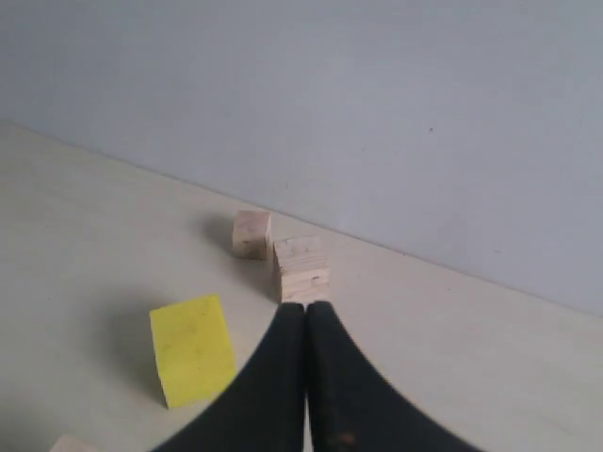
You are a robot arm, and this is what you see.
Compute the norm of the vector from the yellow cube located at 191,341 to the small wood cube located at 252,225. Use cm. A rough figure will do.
It's about 17 centimetres.

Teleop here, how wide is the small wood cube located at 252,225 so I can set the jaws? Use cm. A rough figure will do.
Roughly 4 centimetres.

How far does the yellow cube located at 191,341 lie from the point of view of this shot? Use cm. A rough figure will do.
Depth: 38 centimetres.

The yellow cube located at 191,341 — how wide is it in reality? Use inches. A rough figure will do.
My estimate is 2 inches.

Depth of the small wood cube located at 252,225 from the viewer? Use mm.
About 525 millimetres from the camera.

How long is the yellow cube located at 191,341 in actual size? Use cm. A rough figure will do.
It's about 9 centimetres long.

